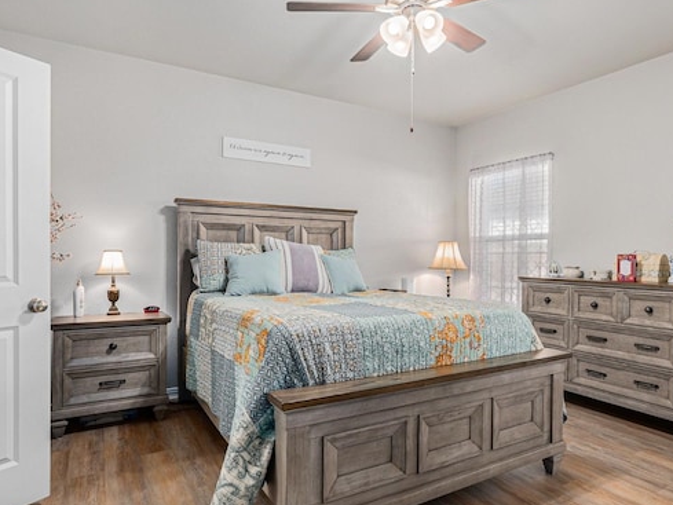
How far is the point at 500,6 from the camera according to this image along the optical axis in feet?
8.67

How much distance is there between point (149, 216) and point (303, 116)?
1.72 m

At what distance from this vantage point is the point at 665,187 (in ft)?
10.9

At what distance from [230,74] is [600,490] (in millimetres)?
3840

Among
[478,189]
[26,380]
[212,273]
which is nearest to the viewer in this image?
[26,380]

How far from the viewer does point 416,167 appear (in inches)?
194

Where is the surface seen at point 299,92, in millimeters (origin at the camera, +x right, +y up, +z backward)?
(-353, 1519, -4173)

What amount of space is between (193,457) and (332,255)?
1.92m

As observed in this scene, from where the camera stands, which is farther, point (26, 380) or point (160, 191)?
point (160, 191)

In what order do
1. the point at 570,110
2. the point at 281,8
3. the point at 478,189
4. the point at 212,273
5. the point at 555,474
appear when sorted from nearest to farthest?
the point at 555,474, the point at 281,8, the point at 212,273, the point at 570,110, the point at 478,189

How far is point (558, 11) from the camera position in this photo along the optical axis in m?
2.70

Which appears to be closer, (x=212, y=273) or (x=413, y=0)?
(x=413, y=0)

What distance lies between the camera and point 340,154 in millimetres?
4436

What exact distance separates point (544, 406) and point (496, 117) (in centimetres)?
338

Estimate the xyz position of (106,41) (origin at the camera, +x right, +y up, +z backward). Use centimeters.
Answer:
(-167, 153, -320)

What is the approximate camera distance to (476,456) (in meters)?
2.03

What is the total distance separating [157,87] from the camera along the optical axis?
139 inches

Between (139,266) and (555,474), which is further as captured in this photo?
(139,266)

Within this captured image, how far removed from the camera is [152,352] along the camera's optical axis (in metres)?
3.03

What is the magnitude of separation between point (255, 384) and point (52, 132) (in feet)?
8.74

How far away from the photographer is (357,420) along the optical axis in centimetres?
171

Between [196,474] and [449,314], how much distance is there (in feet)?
5.12

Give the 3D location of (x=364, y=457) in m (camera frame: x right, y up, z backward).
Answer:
(0.11, -0.82, -1.75)
